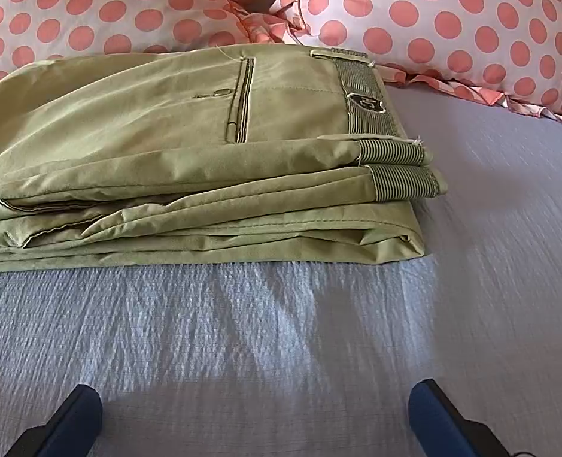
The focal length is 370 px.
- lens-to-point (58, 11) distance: 28.9 cm
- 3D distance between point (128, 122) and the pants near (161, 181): 8.2 cm
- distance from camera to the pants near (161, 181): 13.8 cm
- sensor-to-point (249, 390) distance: 10.7 cm
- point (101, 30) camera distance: 30.4 cm
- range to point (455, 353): 11.8 cm
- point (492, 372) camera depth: 11.3 cm
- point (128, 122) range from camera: 19.5 cm
